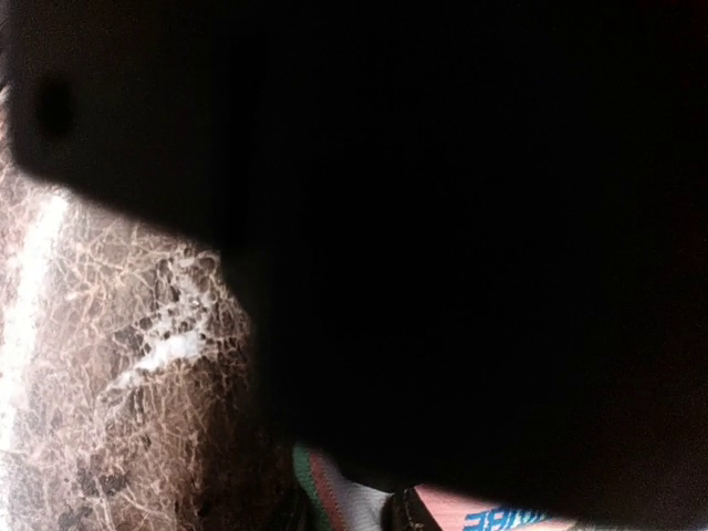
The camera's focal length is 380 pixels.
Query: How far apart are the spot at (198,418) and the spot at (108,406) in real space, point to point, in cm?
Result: 2.1cm
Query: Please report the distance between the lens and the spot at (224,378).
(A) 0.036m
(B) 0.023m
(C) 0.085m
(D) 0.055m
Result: C
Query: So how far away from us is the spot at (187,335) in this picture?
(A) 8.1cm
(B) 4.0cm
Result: A
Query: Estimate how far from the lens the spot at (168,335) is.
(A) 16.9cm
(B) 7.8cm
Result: B
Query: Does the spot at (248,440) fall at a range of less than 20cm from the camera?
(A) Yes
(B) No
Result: A
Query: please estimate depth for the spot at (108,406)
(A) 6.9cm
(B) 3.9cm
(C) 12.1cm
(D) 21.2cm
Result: A
